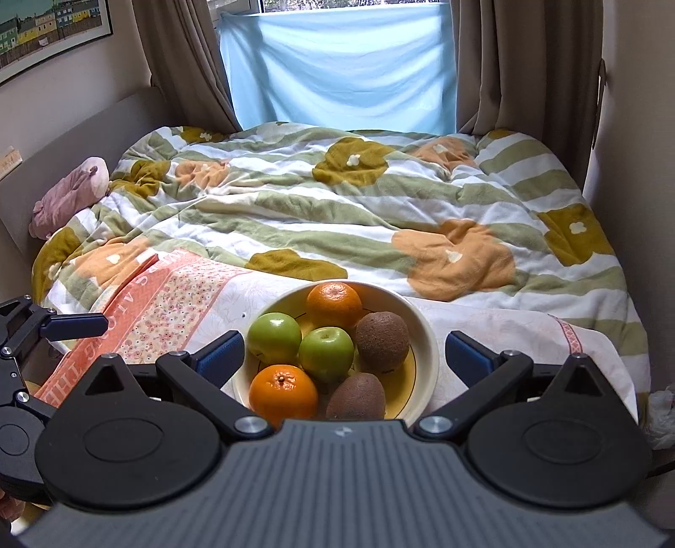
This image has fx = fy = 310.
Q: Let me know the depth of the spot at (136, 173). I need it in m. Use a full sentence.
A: The picture puts the spot at (136, 173) at a depth of 1.089 metres.
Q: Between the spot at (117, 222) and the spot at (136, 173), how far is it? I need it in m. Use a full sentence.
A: The direct distance between the spot at (136, 173) and the spot at (117, 222) works out to 0.323 metres.
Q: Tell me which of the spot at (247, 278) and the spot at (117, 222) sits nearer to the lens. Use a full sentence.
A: Of the spot at (247, 278) and the spot at (117, 222), the lower depth value goes to the spot at (247, 278).
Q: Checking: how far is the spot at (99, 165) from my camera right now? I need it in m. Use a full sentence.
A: From where the picture was taken, the spot at (99, 165) is about 0.906 metres away.
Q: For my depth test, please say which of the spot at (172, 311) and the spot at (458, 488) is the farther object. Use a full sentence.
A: Of the spot at (172, 311) and the spot at (458, 488), the more distant from the viewpoint is the spot at (172, 311).
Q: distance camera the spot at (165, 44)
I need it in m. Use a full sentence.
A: Judging by eye, the spot at (165, 44) is 1.151 metres from the camera.
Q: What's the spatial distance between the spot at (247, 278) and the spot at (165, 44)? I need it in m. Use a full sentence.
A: The segment joining the spot at (247, 278) and the spot at (165, 44) has a length of 1.542 metres.
